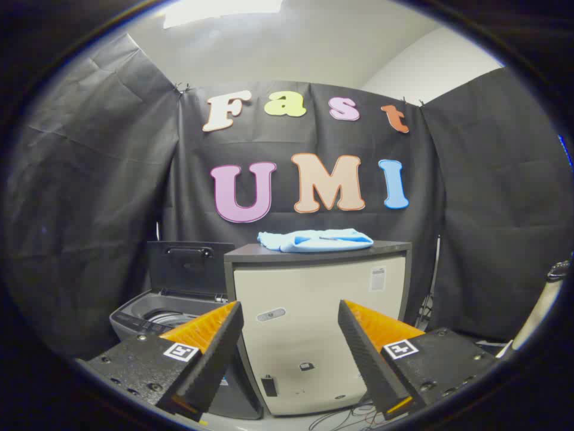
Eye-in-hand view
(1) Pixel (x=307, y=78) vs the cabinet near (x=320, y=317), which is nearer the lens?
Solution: The cabinet near (x=320, y=317) is nearer.
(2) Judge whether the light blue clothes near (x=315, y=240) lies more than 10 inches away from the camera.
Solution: Yes.
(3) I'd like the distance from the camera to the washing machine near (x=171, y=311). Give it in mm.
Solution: Its depth is about 559 millimeters.
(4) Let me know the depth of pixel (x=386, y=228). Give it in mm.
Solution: Approximately 959 millimeters.
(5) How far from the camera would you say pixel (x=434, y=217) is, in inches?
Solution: Depth: 40 inches.
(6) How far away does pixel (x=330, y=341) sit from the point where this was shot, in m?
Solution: It's roughly 0.32 meters from the lens.
